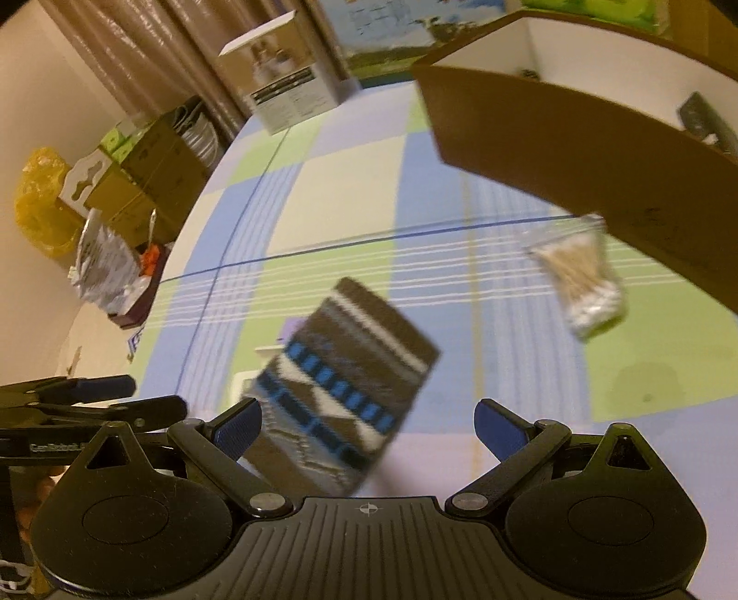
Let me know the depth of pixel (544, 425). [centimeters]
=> 8.8 cm
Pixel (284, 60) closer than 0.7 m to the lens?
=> yes
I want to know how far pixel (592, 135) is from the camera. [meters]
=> 0.171 m
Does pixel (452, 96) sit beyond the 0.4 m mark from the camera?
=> no
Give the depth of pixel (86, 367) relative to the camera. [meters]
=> 0.957 m
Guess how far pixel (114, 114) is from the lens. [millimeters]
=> 1259 mm
